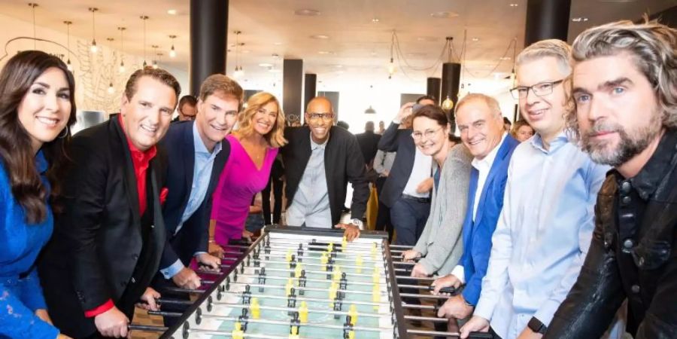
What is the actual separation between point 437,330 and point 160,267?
130cm

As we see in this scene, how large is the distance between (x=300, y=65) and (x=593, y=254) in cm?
1418

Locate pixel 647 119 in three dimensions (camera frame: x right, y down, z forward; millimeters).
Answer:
(726, -118, 1223)

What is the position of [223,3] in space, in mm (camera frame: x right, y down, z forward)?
(-1495, -2161, 6777)

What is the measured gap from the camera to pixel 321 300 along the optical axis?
2.03 metres

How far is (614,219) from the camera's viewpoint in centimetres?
133

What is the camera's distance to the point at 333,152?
392 centimetres

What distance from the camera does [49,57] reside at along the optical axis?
1770 millimetres

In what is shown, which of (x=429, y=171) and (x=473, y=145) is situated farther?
(x=429, y=171)

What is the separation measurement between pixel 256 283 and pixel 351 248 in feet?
2.66

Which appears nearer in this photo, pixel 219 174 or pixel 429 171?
pixel 219 174

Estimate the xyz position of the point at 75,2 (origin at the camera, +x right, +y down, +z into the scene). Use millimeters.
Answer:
(-4494, -2848, 8891)

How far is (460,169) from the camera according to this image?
2.83 meters

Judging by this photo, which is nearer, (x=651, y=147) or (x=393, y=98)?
(x=651, y=147)

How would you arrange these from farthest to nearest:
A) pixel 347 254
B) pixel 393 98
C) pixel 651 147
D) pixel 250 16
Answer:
pixel 393 98 > pixel 250 16 > pixel 347 254 > pixel 651 147

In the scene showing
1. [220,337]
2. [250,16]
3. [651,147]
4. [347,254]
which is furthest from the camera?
[250,16]

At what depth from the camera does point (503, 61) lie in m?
14.3

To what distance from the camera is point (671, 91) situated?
1.21 meters

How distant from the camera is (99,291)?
191 centimetres

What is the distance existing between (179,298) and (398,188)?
8.31 feet

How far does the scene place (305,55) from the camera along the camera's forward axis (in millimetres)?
14492

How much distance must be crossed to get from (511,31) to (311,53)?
18.8 feet

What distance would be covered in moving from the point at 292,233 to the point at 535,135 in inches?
62.7
